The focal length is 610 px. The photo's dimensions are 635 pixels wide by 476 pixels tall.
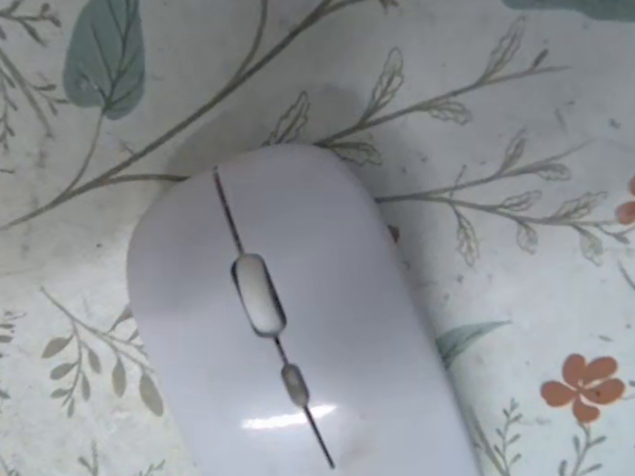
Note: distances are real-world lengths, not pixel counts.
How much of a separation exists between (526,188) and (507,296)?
2.6 centimetres

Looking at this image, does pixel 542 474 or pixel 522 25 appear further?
pixel 542 474

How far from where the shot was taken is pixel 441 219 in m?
0.143

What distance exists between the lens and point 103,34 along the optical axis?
0.129 meters

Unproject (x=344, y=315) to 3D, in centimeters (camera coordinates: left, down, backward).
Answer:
(-0.6, 1.4, -12.7)

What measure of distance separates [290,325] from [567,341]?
74 millimetres

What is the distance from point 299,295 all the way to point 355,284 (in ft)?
0.038

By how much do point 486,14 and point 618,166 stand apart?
0.150 ft

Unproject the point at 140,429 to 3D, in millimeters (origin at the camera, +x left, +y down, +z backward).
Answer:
(45, 45, -159)

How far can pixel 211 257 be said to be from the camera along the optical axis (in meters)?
0.126

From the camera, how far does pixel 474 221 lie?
0.471 feet

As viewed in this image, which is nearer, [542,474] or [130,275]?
[130,275]

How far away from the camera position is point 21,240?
14.3 centimetres

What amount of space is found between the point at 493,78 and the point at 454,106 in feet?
0.033

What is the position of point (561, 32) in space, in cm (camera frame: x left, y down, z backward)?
(-5.3, -4.2, -13.0)

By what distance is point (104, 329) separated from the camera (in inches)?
5.93

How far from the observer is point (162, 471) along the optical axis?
16.3 cm

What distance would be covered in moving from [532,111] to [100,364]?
118 millimetres

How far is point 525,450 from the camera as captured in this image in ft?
0.536

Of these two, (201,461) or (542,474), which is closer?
(201,461)

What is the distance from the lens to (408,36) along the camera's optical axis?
130mm
